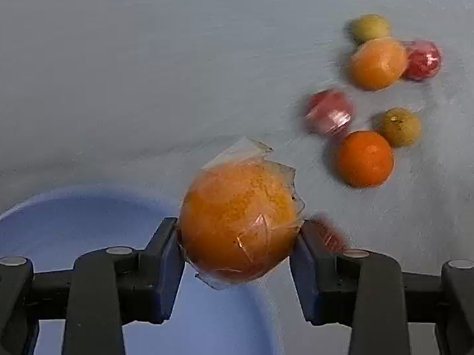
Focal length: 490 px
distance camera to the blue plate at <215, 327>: 26 cm
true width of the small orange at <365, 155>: 4 cm
